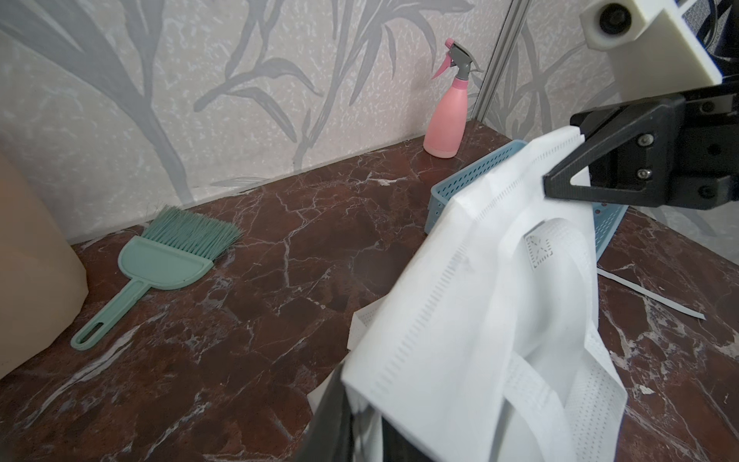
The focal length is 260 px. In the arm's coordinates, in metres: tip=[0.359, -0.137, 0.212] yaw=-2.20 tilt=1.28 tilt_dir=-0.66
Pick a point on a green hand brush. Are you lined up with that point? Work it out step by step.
Green hand brush: pixel (165, 258)
Where the gripper would land, going straight down: (348, 460)
Offset right in the image: about -0.254 m
Offset up in the image: about 0.189 m
Image right, in the arm's axes = (cos(yaw), sin(yaw)) = (cos(-2.20), sin(-2.20)) = (-0.589, -0.808)
Image up, in the arm's axes = (-sin(yaw), cos(yaw)) = (0.808, -0.589)
Move = offset right * image right + offset up * image up = -0.254 * (-0.589, -0.808) + 0.189 * (0.808, -0.589) = (0.302, 0.094) m
Goal = tip + move = (0.359, -0.137) + (0.302, 0.094) = (0.661, -0.043) m
Distance to move = sqrt(0.302^2 + 0.094^2) = 0.316 m
Lined up (within 0.02 m)? 0.316 >= 0.02, so no
